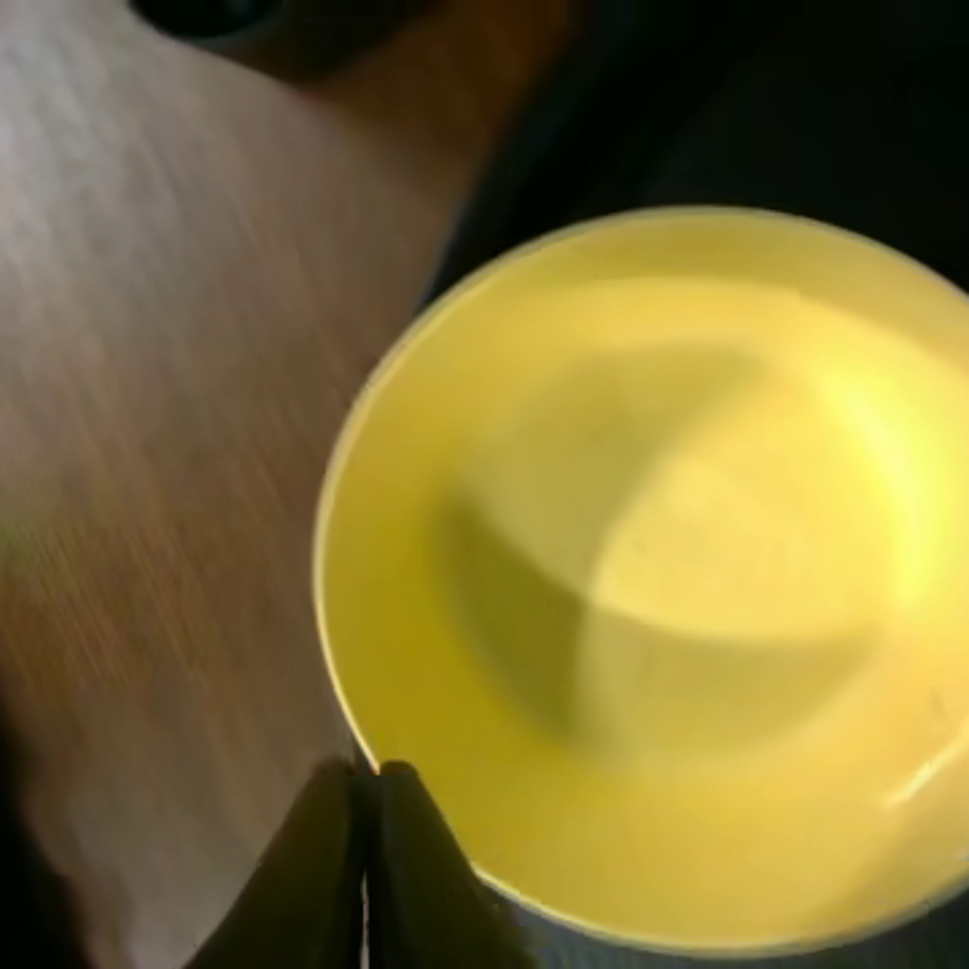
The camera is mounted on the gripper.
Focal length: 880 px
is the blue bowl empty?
the bowl is yellow, but it looks empty
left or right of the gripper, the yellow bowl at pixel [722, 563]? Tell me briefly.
Measured against the claw, the yellow bowl at pixel [722, 563] lies right.
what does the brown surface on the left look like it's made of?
it looks like wood, with a visible grain.
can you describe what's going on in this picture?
a round bowl fills much of the view, with light and shadows overlapping inside it. the dark tips of a gripper are at its lower left rim. there's a brown surface on the left, and dark, hard to make out shapes along the top and upper right.
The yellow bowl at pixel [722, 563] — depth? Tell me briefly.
The distance between the lens and the yellow bowl at pixel [722, 563] is 17.3 centimeters.
